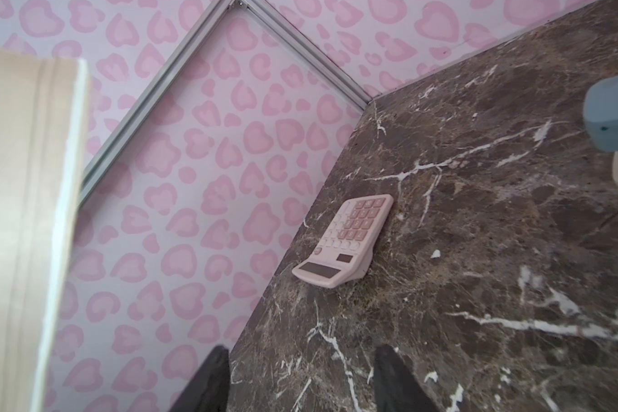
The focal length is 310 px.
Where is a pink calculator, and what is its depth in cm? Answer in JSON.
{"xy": [336, 263], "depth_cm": 39.6}
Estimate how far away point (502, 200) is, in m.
0.275
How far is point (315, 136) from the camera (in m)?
0.754
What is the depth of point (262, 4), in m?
0.691
